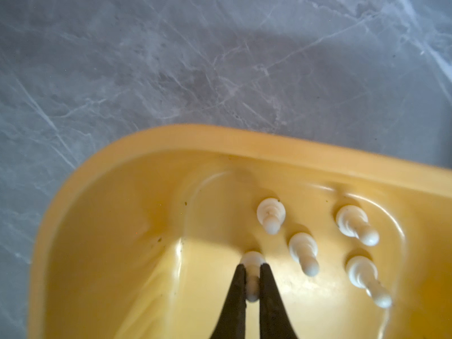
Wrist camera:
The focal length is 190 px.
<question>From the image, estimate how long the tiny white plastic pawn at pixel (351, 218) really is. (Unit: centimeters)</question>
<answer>2.2 centimeters.</answer>
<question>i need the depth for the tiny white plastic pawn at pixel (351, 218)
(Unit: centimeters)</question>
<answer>9.8 centimeters.</answer>
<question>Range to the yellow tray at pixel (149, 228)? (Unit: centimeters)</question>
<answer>9.5 centimeters.</answer>
